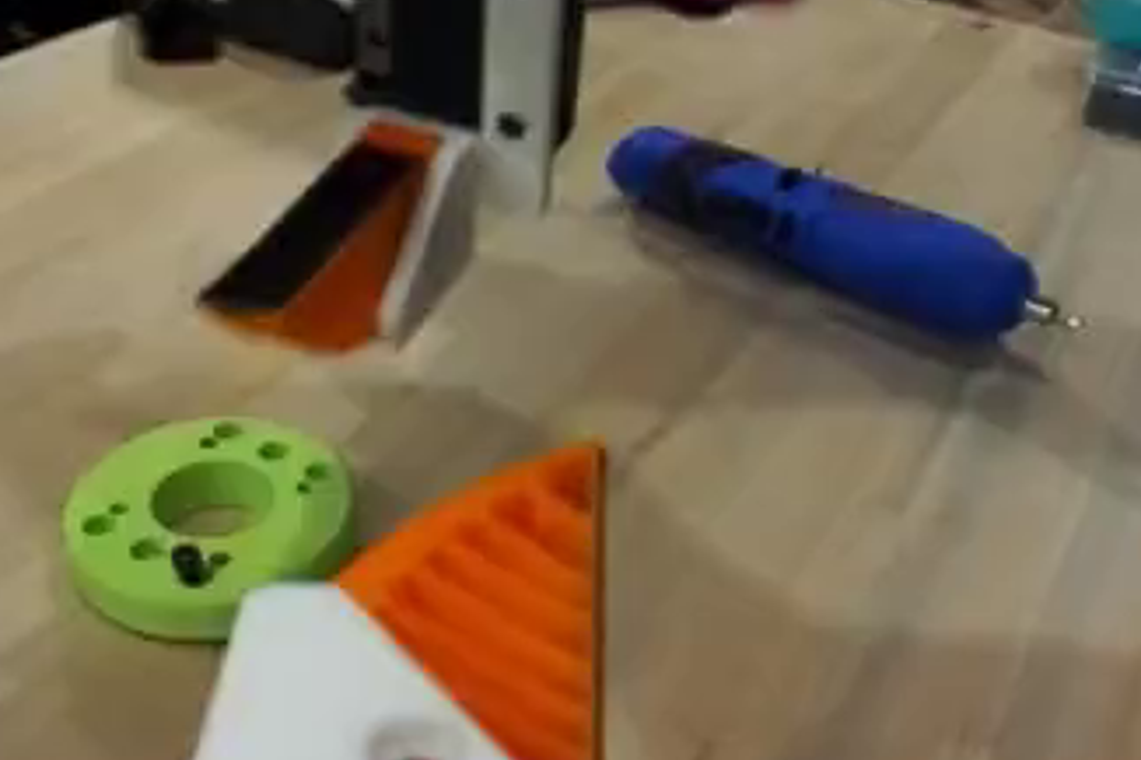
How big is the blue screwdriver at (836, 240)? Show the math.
True size ≈ 22.8 cm
Edge pixels: (611, 165), (1079, 322)
Size in the image = √((1079 − 611)² + (322 − 165)²) = 494 px
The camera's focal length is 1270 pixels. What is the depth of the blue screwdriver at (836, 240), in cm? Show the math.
Distance from the camera = focal length × true size / size in the image = 1270 × 22.8 / 494 = 58.6 cm
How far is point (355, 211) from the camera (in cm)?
33.2
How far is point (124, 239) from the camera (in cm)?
55.8
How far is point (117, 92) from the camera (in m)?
0.675
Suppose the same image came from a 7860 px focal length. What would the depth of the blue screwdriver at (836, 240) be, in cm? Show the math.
Distance from the camera = focal length × true size / size in the image = 7860 × 22.8 / 494 = 362.8 cm
